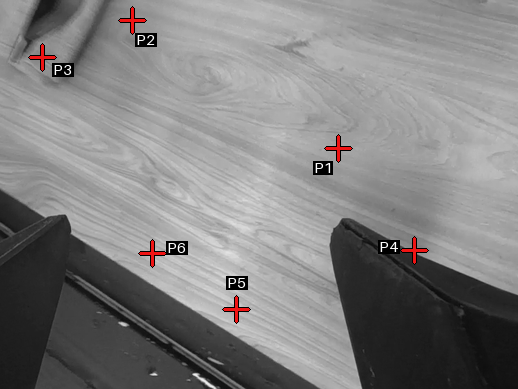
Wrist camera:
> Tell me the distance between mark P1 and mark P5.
approx 0.132 m
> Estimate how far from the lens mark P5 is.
0.320 m, roughly.
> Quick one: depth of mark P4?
The camera is 0.287 m from mark P4.
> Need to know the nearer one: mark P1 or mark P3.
The nearer one is mark P1.
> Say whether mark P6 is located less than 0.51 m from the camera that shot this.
yes
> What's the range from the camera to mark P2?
Close to 0.349 m.
